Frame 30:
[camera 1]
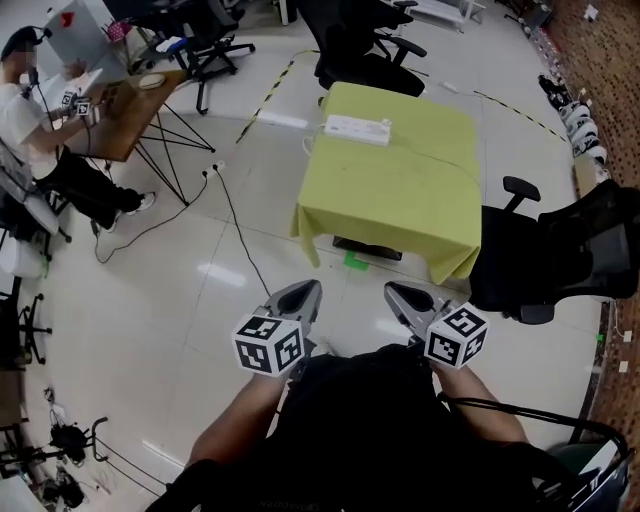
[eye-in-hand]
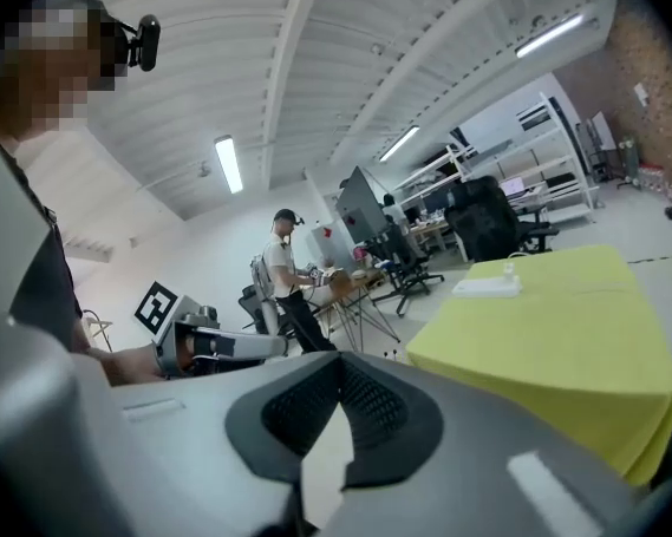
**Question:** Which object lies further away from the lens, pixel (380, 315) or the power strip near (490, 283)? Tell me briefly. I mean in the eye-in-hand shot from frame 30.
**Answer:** Farther: pixel (380, 315)

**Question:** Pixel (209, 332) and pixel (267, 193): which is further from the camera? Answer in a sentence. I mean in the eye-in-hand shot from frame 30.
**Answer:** Pixel (267, 193) is the farther one.

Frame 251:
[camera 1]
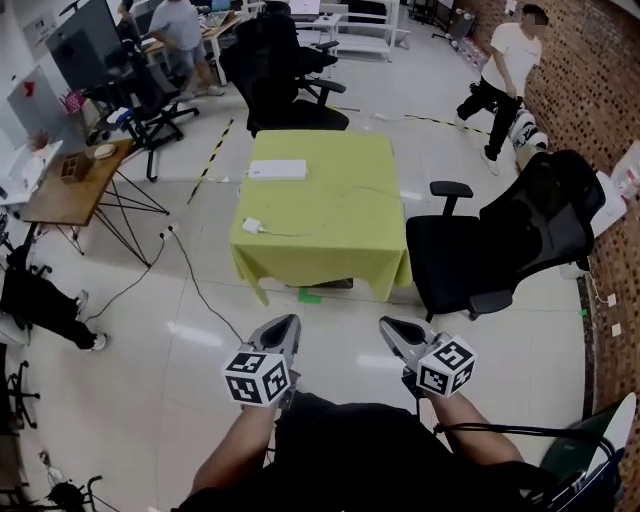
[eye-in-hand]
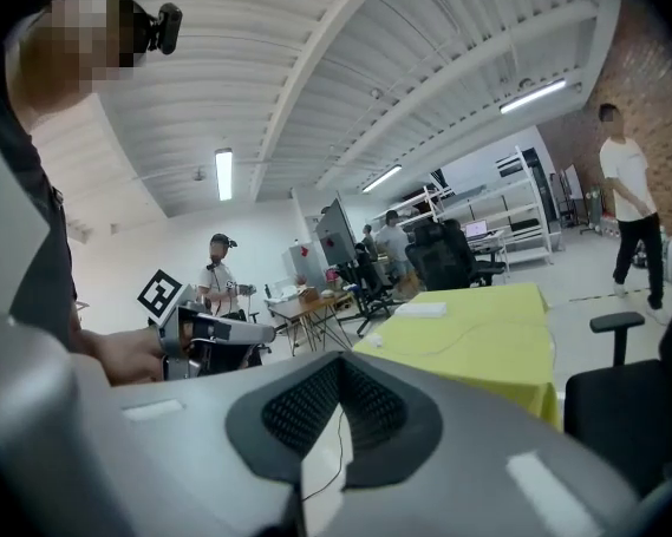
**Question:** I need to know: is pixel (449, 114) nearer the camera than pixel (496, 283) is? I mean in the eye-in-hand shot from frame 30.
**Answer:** no

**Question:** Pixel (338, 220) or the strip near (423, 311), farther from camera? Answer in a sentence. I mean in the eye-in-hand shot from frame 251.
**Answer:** Pixel (338, 220) is the farther one.

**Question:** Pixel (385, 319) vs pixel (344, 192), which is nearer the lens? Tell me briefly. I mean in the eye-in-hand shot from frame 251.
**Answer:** Looks like pixel (385, 319).

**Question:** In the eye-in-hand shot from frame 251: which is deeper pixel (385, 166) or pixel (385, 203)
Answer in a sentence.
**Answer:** My answer is pixel (385, 203).

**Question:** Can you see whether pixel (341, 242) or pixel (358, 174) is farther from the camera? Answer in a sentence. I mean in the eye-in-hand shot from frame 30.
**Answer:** That would be pixel (341, 242).

